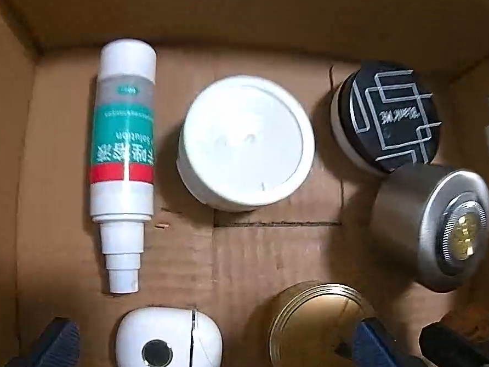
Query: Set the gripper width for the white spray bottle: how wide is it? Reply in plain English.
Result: That'd be about 32 millimeters.
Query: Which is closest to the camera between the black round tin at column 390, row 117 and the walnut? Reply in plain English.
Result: The walnut, I think.
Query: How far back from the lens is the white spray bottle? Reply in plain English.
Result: Somewhere near 152 millimeters.
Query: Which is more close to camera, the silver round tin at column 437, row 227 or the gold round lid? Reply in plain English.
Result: The silver round tin is nearer the lens.
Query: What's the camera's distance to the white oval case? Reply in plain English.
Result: Approximately 154 millimeters.
